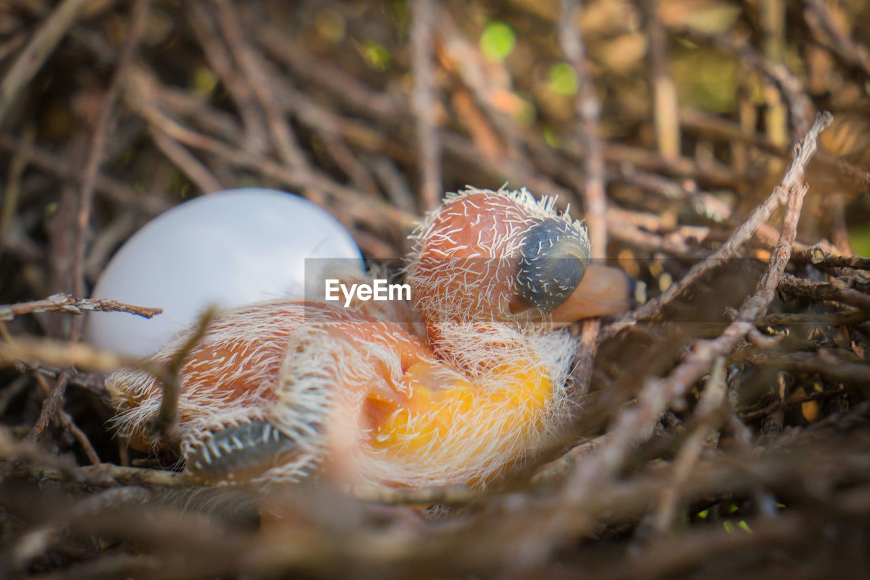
How far off is the newly hatched chick from whoever took this picture, in centimeters? Tell me briefly.
I'd estimate 6.2 cm.
In this picture, how far from the camera is point (336,371), in centimeters? Tell me briefly.
Approximately 5.7 cm.
From the camera, how far is point (571,43), in centimeters? Tell me briefly.
Close to 9.8 cm.
What depth does the camera see the white egg at, in centimeters? Tell me briefly.
7.3 cm.
At what distance from the camera does point (141,209) appear, in centimeters? Tell me briefly.
Point (141,209) sits about 9.6 cm away.
How far away does point (0,74) sit from the point where this was shot, in centimeters? Tell me briefly.
I'd say 9.3 cm.
